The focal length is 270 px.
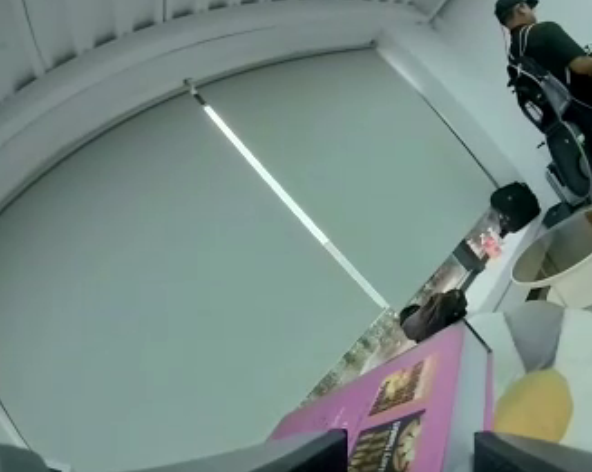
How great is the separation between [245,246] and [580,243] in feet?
5.691

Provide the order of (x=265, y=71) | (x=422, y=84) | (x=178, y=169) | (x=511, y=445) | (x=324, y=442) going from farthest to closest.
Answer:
(x=422, y=84) → (x=265, y=71) → (x=178, y=169) → (x=324, y=442) → (x=511, y=445)

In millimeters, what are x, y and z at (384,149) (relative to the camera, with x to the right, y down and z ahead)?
(575, -624, 1861)

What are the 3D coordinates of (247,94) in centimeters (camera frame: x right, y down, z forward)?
(-35.1, -90.2, 184.1)

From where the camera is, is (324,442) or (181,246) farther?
(181,246)

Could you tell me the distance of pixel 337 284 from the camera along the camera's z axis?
4.508 feet

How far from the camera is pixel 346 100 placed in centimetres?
200.5

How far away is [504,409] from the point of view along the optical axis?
0.657m

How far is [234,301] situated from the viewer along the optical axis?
4.179 feet

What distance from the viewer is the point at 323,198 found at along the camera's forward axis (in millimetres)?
1586

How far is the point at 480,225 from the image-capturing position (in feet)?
5.924

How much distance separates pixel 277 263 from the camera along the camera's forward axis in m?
1.382

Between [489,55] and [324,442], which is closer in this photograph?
[324,442]

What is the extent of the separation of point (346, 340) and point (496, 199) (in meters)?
1.725

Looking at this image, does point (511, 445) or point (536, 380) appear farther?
point (536, 380)

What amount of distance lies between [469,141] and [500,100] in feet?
2.886

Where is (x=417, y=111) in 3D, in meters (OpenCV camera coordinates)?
(0.937, -1.114, 2.165)

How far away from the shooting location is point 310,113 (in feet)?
6.119

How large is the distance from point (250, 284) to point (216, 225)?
341 millimetres

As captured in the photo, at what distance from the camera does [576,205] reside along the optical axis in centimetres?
173.1

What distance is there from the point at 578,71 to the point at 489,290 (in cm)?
132.9

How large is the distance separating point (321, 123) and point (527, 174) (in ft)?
6.007

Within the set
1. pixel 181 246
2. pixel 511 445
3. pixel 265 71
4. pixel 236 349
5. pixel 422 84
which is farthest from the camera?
pixel 422 84
